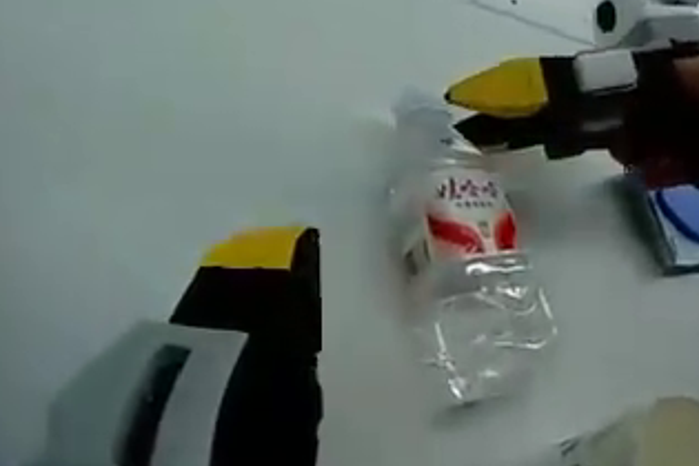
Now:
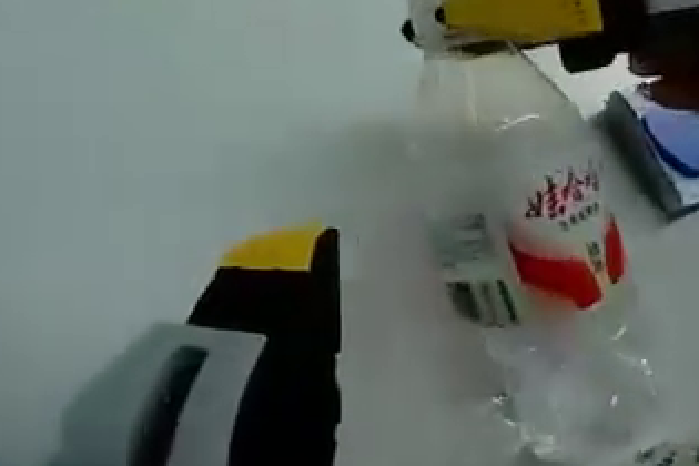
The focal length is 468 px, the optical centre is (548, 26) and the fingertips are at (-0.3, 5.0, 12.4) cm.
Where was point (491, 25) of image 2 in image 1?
[477, 102]
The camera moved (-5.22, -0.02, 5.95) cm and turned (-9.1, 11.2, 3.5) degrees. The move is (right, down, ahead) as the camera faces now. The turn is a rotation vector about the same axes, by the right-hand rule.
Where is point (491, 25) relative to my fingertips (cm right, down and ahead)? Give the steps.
Same point in image 1: (477, 102)
Lens distortion: small
With the camera's turn undone = (477, 102) rotated by (9.1, -11.2, -3.5) degrees = (384, 36)
Parallax in x = 384 - 491 = -107 px
Pixels from centre = 384 - 548 = -164 px
Depth = (focal length · move right - pixels from centre · move ahead) / parallax = (468 · (-5.22) - (-164) · 5.95) / (-107) = (-2442.96 - (-975.8)) / (-107) = -1467.16 / (-107) = 13.7 cm
Right of the camera = (x - centre x) · depth / focal length = (491 - 548) · 13.7 / 468 = -1.7 cm
Down from the camera = (y - centre y) · depth / focal length = (25 - 26) · 13.7 / 468 = 0.0 cm
From the fingertips = (right, down, depth) - fingertips = (-1.7, 0.0, 13.7) - (-0.3, 5.0, 12.4) = (-1.4, -5.0, 1.3) cm
Between the fingers? no
